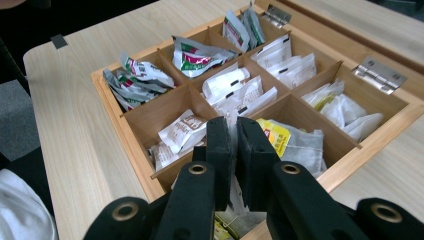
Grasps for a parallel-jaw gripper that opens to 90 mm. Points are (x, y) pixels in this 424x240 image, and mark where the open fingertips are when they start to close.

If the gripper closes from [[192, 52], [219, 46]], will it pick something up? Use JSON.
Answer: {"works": false, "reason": "slips"}

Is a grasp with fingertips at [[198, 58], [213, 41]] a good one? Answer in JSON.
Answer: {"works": true}

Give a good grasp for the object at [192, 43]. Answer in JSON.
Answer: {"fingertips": [[198, 56], [208, 42]]}

